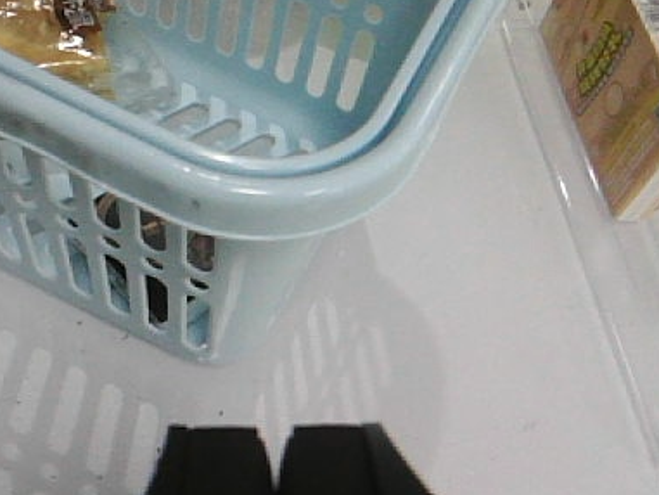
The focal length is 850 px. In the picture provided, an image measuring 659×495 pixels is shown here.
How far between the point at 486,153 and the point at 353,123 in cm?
9.0

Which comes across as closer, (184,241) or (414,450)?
(184,241)

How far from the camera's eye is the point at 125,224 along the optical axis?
0.306m

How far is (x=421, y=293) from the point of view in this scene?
451 millimetres

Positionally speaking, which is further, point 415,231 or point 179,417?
point 415,231

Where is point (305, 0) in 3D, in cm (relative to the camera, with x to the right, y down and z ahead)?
(-1.3, -12.5, 43.4)

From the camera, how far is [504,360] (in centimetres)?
43.8

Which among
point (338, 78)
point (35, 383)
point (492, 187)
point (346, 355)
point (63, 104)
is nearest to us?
point (63, 104)

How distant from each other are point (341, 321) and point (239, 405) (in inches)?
2.79

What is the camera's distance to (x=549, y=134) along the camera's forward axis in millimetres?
529

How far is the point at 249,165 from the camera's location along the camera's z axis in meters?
0.238

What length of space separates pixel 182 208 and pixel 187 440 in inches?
5.32

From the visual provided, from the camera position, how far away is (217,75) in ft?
1.608

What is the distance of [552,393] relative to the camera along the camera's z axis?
43.3 cm

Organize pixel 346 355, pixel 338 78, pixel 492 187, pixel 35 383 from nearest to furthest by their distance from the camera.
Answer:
pixel 35 383
pixel 346 355
pixel 338 78
pixel 492 187

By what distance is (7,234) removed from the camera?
0.397 m

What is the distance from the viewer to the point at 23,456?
363 mm

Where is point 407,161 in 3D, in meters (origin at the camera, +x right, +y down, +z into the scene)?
(0.023, -0.026, 0.260)

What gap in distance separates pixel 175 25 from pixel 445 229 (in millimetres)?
190

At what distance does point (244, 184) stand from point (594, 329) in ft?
0.929

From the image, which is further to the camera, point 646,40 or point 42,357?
point 646,40

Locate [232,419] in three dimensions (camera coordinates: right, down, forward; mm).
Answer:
(-45, 80, 392)

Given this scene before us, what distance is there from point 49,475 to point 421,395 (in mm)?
177
